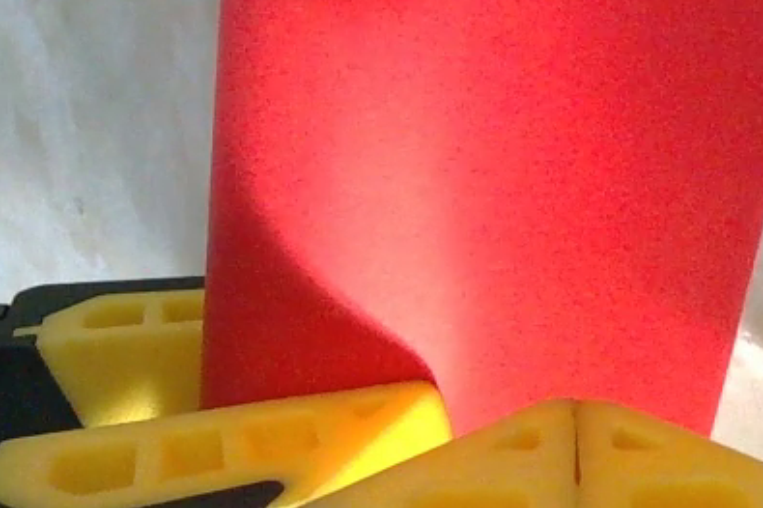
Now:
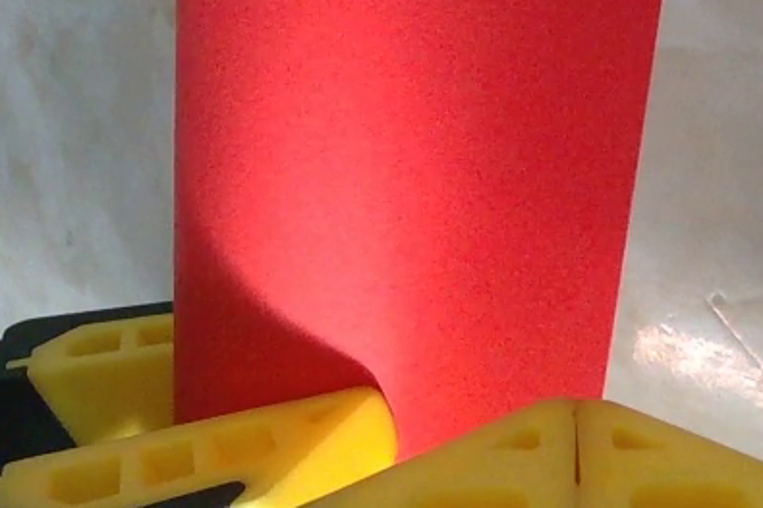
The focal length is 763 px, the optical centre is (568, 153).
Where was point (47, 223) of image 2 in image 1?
[56, 188]
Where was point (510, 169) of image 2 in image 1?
[620, 141]
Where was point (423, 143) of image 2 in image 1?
[515, 108]
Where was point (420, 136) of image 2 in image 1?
[511, 99]
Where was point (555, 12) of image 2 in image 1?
out of view
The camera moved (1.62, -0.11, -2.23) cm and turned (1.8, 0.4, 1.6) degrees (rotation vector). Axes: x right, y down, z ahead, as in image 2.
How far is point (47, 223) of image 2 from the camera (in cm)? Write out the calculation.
Same point in image 1: (56, 188)
Lens distortion: small
With the camera's turn undone = (56, 188) rotated by (-1.8, -0.4, -1.6) degrees = (49, 227)
Shift in y = 227 − 223 = 4 px, too small to triangulate
Estimated depth ≈ 26.4 cm
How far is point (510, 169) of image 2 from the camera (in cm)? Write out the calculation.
Same point in image 1: (620, 141)
Lens distortion: small
With the camera's turn undone = (620, 141) rotated by (-1.8, -0.4, -1.6) degrees = (615, 164)
Shift in x = 615 − 510 = 105 px
Pixels from centre = 615 − 568 = 47 px
Depth = (focal length × move right − pixels from centre × move ahead) / shift = (763 × 1.62 − 47 × (-2.23)) / 105 = (1236.06 − (-104.81)) / 105 = 1340.87 / 105 = 12.8 cm
